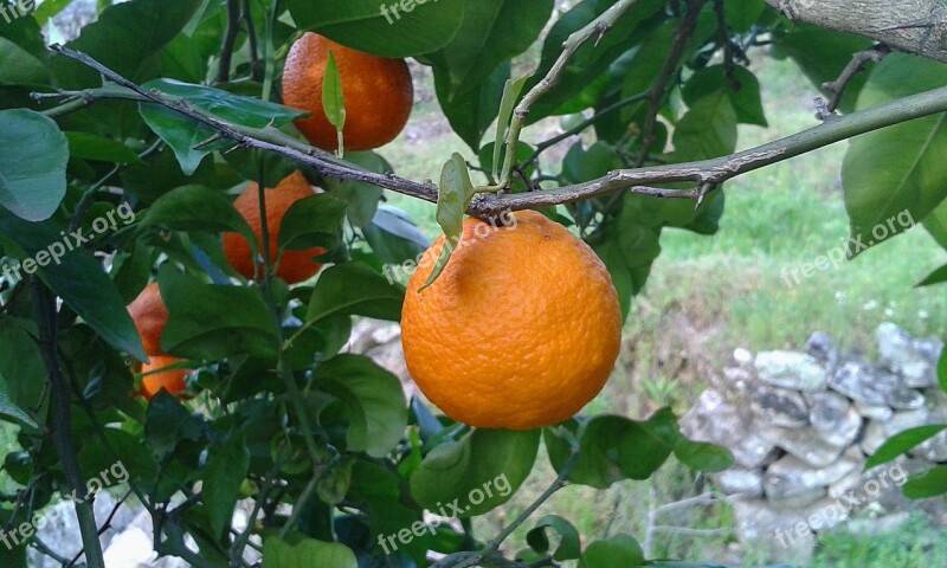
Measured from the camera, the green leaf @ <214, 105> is 21.5 inches away.
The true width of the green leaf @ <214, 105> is 1.3 inches.
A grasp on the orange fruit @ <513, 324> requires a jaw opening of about 3.2 inches.
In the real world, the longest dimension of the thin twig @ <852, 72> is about 1.4 inches.
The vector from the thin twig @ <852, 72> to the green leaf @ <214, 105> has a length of 9.7 inches.
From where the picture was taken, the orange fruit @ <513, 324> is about 19.9 inches away.
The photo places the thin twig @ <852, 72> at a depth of 20.3 inches.
